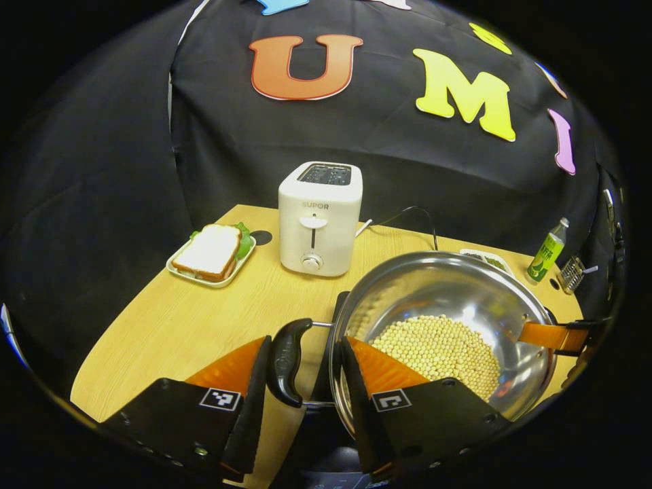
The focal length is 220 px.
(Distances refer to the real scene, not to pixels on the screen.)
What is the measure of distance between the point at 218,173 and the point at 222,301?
50.7cm

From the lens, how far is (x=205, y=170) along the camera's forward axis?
23.24 inches

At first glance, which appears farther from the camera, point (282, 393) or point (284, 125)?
point (284, 125)

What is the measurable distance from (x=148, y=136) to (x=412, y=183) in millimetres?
816

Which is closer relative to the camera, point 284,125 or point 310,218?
point 310,218

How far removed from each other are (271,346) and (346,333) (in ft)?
0.181

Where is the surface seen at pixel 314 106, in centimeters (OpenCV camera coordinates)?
(-2.3, -41.9, 47.3)

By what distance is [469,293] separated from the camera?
22.4 cm

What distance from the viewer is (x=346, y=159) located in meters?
0.546

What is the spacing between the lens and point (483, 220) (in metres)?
0.570

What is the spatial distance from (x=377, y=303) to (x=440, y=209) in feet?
1.657

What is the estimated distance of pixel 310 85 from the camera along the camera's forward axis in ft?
1.443

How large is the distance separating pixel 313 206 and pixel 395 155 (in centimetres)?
38.4

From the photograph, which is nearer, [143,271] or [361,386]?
[361,386]

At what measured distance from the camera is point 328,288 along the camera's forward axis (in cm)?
33.8

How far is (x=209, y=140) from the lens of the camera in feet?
1.750

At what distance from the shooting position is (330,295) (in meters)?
0.324

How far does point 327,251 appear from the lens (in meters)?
0.322

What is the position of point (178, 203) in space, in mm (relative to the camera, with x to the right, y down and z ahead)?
(-507, -166, 616)

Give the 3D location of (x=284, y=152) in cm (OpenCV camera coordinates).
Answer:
(-11.3, -29.3, 55.0)

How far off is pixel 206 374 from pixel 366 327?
16.0cm

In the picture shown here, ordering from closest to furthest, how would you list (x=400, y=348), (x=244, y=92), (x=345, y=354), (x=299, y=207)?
(x=345, y=354) → (x=400, y=348) → (x=299, y=207) → (x=244, y=92)

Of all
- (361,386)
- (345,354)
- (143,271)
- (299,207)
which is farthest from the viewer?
(143,271)
